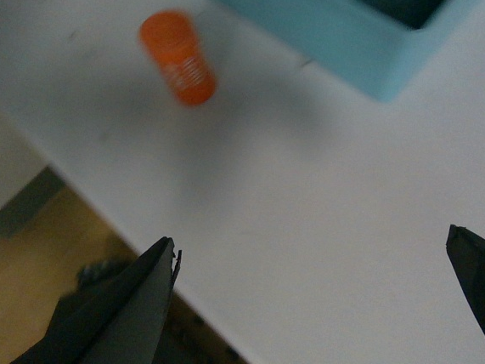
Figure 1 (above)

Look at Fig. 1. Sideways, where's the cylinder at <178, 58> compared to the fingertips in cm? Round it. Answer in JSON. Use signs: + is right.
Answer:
{"right_cm": -9}
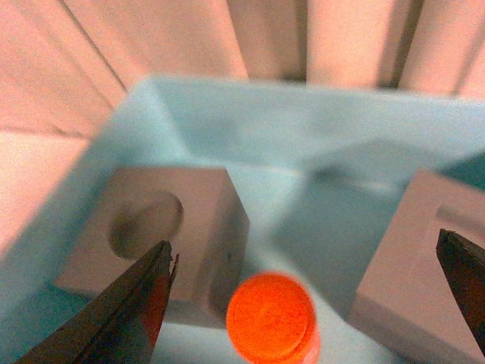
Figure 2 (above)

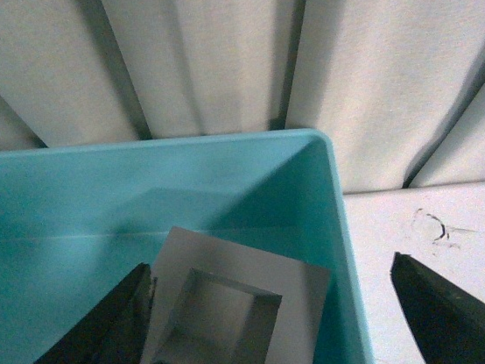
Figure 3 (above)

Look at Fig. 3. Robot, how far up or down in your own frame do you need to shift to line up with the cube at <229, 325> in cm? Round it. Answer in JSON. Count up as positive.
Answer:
{"up_cm": -7}
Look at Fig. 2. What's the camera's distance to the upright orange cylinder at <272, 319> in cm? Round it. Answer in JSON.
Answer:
{"estimate_cm": 16}
